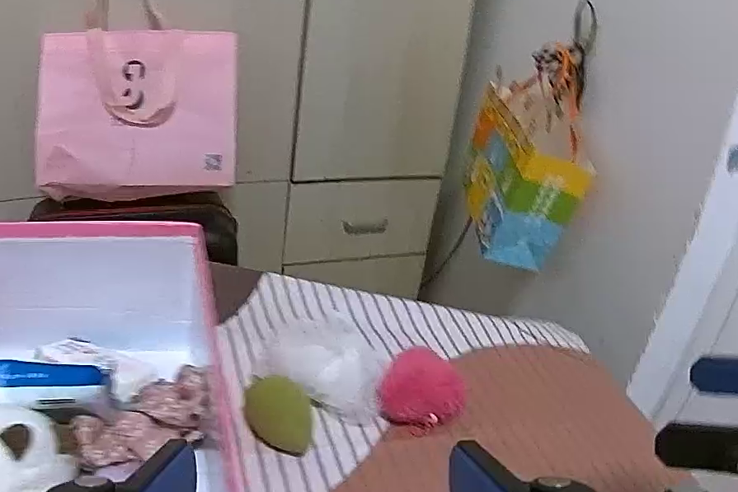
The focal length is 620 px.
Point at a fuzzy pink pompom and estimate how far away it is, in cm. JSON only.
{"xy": [421, 387], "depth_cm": 42.1}
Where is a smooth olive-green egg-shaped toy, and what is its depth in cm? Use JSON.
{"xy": [280, 414], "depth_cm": 38.9}
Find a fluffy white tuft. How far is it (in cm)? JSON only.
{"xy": [327, 365], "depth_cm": 41.8}
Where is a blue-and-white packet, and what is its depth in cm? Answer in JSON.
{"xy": [17, 381], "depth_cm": 30.8}
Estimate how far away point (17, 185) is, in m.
0.992
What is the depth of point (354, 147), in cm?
118.9
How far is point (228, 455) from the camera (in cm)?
24.8
